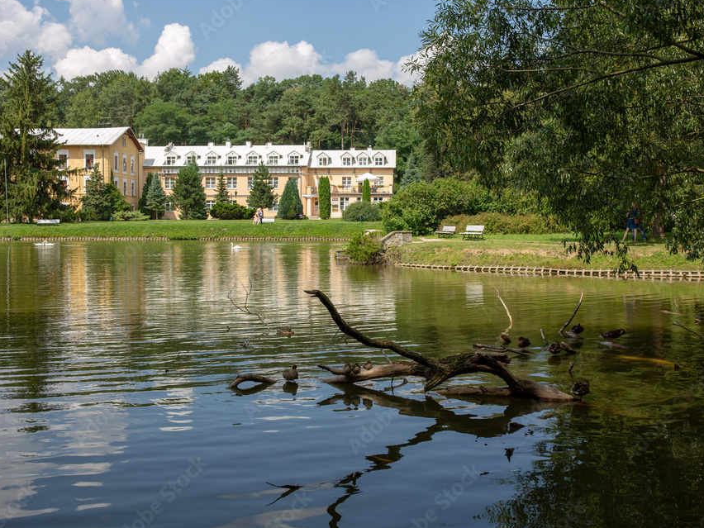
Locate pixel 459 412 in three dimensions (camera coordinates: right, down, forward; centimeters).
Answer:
(152, 211, 940)

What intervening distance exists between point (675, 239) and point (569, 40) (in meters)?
4.21

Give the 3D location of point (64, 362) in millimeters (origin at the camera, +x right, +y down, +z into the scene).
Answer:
(-5216, 1781, 11780)

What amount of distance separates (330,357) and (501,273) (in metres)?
19.5

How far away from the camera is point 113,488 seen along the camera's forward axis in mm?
6643

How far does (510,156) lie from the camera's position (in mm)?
11972

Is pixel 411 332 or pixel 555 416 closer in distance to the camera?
pixel 555 416

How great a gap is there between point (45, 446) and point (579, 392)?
23.9 ft

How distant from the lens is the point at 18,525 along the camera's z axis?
19.3 feet

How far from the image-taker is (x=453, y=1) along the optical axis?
11788 millimetres

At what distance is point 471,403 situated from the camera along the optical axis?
9850 mm

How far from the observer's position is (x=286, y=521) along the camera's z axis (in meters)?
6.09

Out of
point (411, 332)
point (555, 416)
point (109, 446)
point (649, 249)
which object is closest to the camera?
point (109, 446)

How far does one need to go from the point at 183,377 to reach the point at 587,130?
8252 millimetres

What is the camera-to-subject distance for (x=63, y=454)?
744 cm

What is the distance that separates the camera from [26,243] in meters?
51.1

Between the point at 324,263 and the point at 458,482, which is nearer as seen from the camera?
the point at 458,482

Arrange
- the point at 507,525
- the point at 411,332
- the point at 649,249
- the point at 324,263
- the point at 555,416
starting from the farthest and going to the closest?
the point at 324,263
the point at 649,249
the point at 411,332
the point at 555,416
the point at 507,525

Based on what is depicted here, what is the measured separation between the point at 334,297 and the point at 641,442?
1426cm

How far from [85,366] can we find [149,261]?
971 inches

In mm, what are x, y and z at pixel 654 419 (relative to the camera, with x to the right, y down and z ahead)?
(4092, 2101, 9037)

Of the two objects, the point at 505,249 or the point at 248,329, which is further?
the point at 505,249

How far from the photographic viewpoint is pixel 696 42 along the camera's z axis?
437 inches
